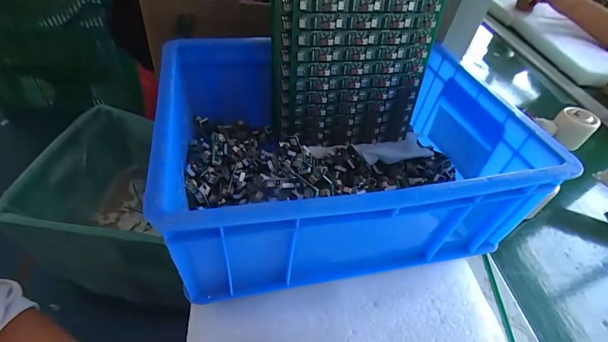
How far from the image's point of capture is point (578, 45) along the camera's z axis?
880 millimetres

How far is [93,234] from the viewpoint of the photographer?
712 millimetres

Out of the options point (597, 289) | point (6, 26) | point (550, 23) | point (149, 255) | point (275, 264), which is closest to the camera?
point (275, 264)

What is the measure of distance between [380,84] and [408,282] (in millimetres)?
220

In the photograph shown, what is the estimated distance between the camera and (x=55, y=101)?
59.78 inches

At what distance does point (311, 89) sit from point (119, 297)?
953 mm

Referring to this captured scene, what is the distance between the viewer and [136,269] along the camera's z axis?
80.5 cm

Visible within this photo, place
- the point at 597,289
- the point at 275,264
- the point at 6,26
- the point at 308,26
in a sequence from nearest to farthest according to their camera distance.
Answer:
1. the point at 275,264
2. the point at 308,26
3. the point at 597,289
4. the point at 6,26

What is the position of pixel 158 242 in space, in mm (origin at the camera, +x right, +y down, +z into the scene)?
(-329, 163, 707)

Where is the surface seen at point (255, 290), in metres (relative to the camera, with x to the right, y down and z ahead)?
(-0.044, 0.108, 0.283)

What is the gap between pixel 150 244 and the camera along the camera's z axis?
0.711 meters

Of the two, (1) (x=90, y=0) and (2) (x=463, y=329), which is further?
(1) (x=90, y=0)

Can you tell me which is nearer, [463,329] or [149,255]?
[463,329]

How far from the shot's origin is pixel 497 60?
107.3cm

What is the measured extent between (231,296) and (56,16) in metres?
1.618

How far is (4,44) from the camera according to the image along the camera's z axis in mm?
1352

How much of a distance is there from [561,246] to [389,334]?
29.3 cm

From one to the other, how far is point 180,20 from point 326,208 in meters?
0.371

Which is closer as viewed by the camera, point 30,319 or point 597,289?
point 30,319

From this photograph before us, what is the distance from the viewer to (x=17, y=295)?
294mm

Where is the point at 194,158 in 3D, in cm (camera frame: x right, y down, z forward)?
(-12.0, -1.3, 34.4)

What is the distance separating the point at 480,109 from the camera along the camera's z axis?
351mm

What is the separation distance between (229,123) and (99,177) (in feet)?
2.966
